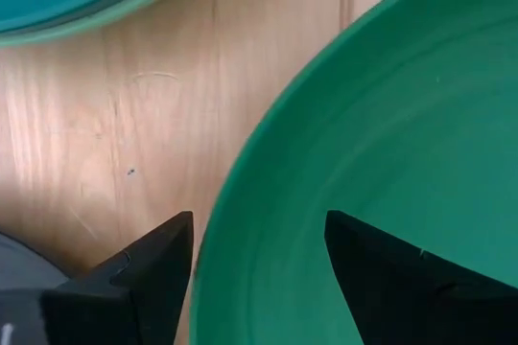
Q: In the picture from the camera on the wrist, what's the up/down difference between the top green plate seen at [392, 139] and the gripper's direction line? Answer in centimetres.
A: Up 2.7 cm.
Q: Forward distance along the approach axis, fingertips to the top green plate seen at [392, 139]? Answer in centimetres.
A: About 2.3 cm.
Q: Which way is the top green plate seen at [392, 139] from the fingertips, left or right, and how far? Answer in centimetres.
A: Right 5.4 cm.
